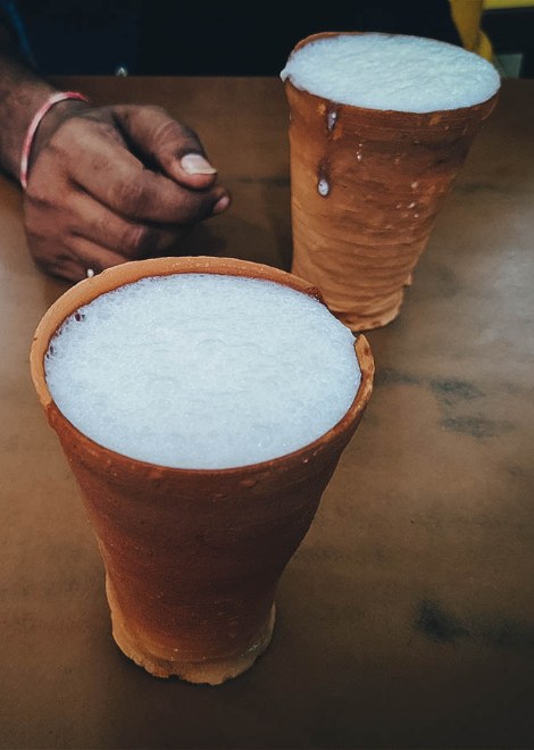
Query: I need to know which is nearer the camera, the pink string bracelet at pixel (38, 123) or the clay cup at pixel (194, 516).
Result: The clay cup
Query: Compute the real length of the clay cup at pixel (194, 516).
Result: 5.0 inches
